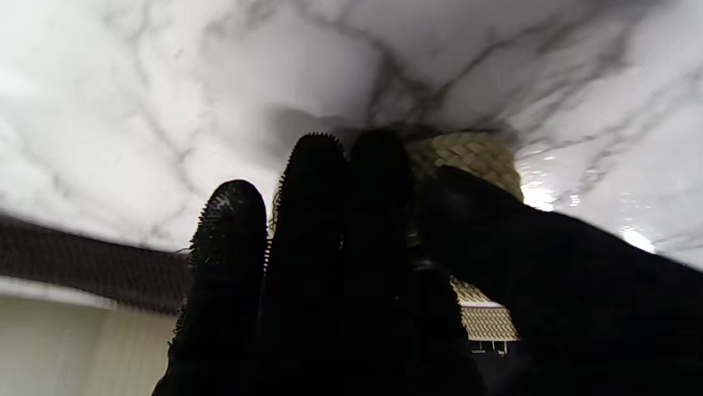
Q: Is the small roll near (465, 155) out past 0.047 m from the camera? Return a boolean.
A: true
Q: Is the spot at pixel (35, 314) out past 1 m from the camera? Return a boolean.
A: false
Q: Is the spot at pixel (28, 348) out past 0.3 m from the camera? Return a boolean.
A: true
